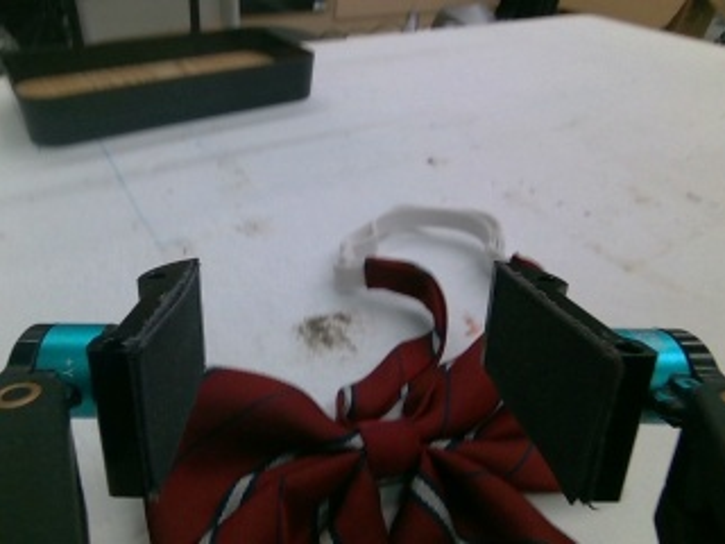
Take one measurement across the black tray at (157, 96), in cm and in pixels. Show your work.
True size ≈ 18.8 cm
Opposite edges: (18, 100), (311, 69)
Size in pixels = √((311 − 18)² + (100 − 69)²) = 295 px
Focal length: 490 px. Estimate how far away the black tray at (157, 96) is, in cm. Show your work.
Depth = focal length × true size ÷ size in pixels = 490 × 18.8 ÷ 295 = 31.2 cm
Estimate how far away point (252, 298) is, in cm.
19.6
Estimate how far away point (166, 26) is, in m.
1.86
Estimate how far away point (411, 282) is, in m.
0.19
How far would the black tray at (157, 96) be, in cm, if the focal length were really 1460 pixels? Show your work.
Depth = focal length × true size ÷ size in pixels = 1460 × 18.8 ÷ 295 = 93.0 cm
